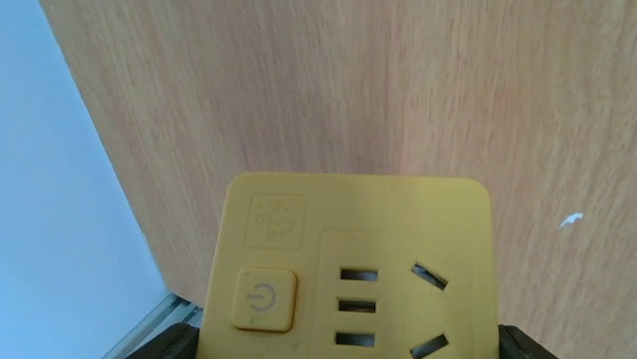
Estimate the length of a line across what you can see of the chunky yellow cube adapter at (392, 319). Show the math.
Physical span ≈ 5.6 cm
Edge pixels: (204, 319), (496, 319)
Span in pixels = 496 − 204 = 292 px
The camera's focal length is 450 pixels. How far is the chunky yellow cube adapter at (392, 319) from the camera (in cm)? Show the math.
Depth = focal length × physical span / span in pixels = 450 × 5.6 / 292 = 8.6 cm
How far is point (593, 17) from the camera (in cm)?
13.0
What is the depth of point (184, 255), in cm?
36.0
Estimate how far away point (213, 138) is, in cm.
25.4
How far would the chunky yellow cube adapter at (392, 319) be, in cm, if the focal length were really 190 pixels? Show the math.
Depth = focal length × physical span / span in pixels = 190 × 5.6 / 292 = 3.6 cm
